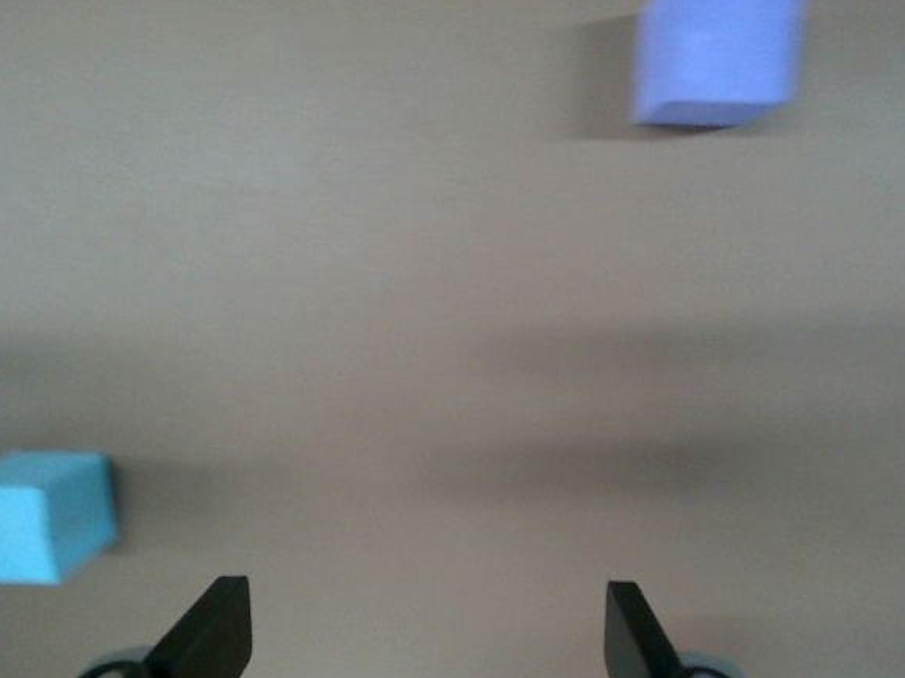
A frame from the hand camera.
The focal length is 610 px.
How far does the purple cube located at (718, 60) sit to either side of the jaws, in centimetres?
Around 13.1 centimetres right.
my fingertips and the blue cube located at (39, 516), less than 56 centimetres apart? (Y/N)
Y
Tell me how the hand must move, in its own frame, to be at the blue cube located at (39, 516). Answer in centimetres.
It's 24.1 centimetres left, 4.6 centimetres down and 18.5 centimetres forward.
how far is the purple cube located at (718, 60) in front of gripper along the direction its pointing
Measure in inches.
Roughly 5.9 inches.
